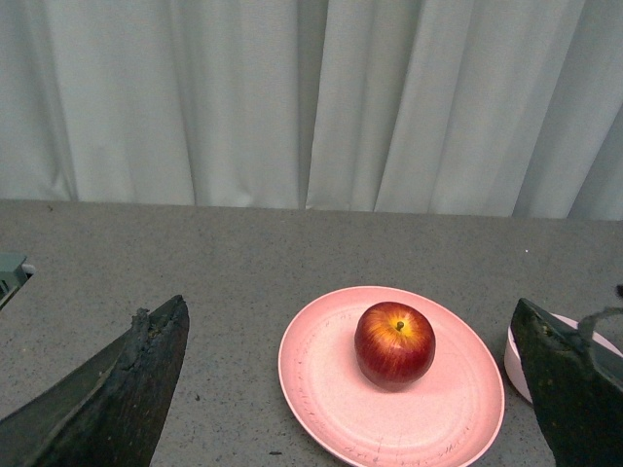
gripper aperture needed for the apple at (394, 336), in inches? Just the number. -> 3.0
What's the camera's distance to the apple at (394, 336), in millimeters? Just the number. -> 362
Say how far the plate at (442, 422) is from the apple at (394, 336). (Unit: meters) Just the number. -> 0.096
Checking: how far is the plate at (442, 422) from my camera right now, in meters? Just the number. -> 0.367
